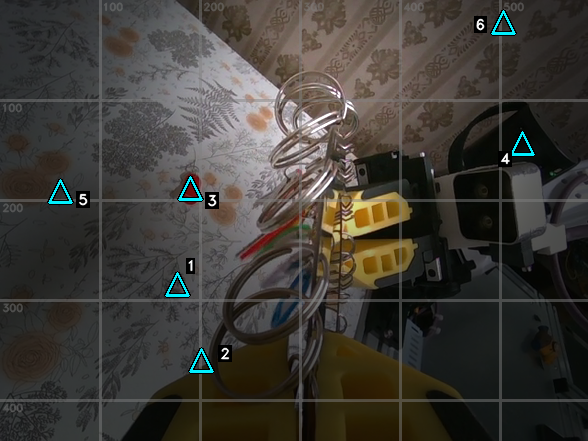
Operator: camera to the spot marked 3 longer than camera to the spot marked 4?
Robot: yep
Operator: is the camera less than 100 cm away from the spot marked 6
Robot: yep
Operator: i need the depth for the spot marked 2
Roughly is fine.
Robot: Measured from the camera, the spot marked 2 is 38 cm away.
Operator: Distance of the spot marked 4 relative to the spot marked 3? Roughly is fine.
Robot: A straight line from the spot marked 3 to the spot marked 4 would be 38 cm long.
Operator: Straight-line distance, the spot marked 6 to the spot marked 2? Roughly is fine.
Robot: Measured point to point, the spot marked 6 and the spot marked 2 are 68 cm apart.
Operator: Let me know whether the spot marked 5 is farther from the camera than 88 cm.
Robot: nope
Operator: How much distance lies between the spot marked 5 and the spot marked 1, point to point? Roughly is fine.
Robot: In the real scene, the spot marked 5 and the spot marked 1 are separated by 16 cm, point to point.
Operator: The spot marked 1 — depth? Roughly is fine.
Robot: The range from the camera to the spot marked 1 is 41 cm.
